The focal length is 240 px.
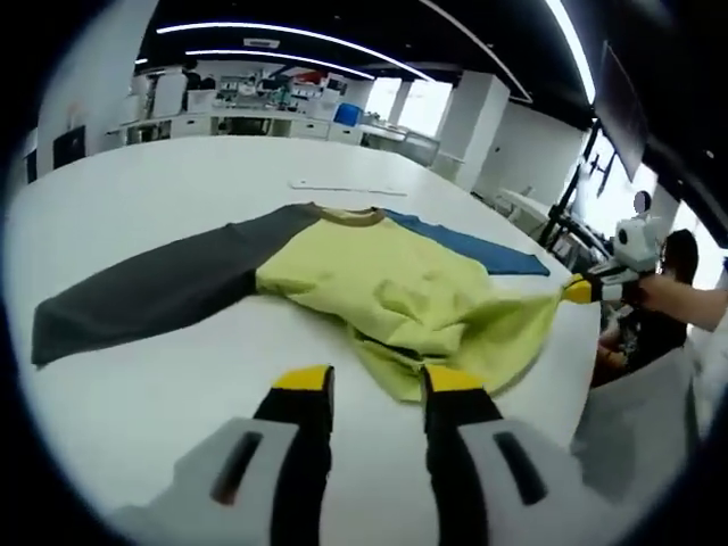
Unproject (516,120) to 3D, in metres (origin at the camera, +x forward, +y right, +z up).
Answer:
(3.853, 3.159, 3.217)

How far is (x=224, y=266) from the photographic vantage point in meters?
0.214

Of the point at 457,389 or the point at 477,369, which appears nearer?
the point at 457,389

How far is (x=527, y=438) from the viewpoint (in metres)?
0.046

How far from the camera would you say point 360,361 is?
0.611ft

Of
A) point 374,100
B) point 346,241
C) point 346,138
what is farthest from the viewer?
point 374,100

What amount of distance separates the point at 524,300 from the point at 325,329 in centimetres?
20.6

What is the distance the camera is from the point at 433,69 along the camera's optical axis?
162.62 inches

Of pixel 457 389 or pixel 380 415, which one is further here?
pixel 380 415

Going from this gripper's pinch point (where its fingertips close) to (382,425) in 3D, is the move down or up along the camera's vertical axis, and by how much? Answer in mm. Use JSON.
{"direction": "down", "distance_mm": 64}

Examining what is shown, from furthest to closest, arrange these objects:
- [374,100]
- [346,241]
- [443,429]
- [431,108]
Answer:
[374,100] → [431,108] → [346,241] → [443,429]

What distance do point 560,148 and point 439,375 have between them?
5.513m

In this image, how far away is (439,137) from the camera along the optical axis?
13.838 ft

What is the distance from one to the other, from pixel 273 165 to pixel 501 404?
0.638 meters

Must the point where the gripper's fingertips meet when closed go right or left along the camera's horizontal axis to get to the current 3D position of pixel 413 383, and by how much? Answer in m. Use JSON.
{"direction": "right", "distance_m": 0.034}

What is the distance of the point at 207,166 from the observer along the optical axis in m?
0.433

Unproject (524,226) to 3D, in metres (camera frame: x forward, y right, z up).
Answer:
(2.196, 1.632, 0.420)

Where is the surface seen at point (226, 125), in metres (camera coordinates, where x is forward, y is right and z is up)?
(2.213, -1.852, 1.766)

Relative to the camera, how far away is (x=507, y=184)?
14.448 feet

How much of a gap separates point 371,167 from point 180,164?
0.583m

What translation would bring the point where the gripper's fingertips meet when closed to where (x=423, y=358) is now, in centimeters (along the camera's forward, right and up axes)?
(5.7, 4.3, -2.5)

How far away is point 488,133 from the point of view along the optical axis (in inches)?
149.90

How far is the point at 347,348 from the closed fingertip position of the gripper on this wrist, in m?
0.074

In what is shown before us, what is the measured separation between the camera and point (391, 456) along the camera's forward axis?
125mm

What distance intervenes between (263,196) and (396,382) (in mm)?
362

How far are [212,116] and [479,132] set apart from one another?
426.6cm

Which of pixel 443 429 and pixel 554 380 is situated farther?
pixel 554 380
